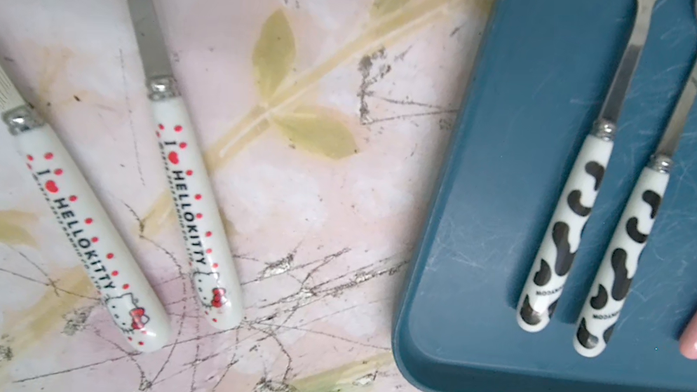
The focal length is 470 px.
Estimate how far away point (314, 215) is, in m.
0.178
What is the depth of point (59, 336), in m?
0.175
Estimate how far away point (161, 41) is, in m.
0.139
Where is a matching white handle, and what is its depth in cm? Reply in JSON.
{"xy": [132, 301], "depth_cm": 16.3}
